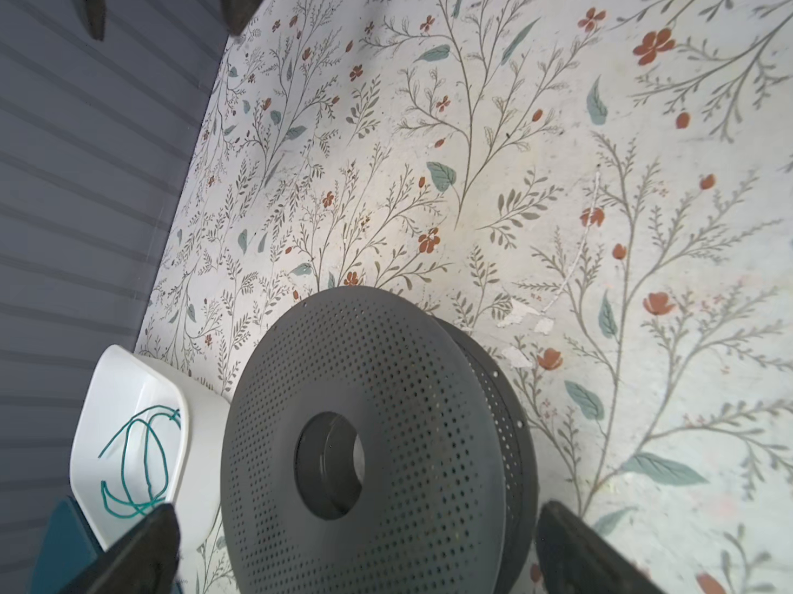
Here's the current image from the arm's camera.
jaw tips to the grey perforated plastic spool at (390,570) forward along the gripper's pointing direction ... 4 cm
alignment offset from the gripper axis to the grey perforated plastic spool at (390,570) ... Right: 2 cm; down: 9 cm
